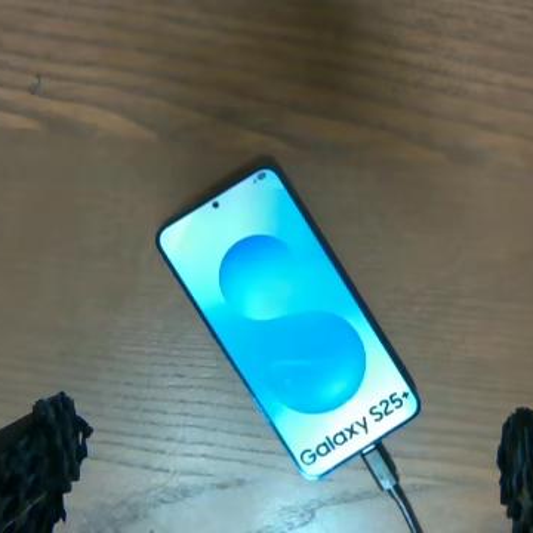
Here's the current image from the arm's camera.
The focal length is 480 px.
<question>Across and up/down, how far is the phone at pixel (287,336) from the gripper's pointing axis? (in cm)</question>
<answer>You'd move 0.1 centimetres to the left and 7.1 centimetres down.</answer>
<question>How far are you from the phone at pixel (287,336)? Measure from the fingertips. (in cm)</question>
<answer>Distance from the fingertips to the phone at pixel (287,336): 15.7 centimetres.</answer>
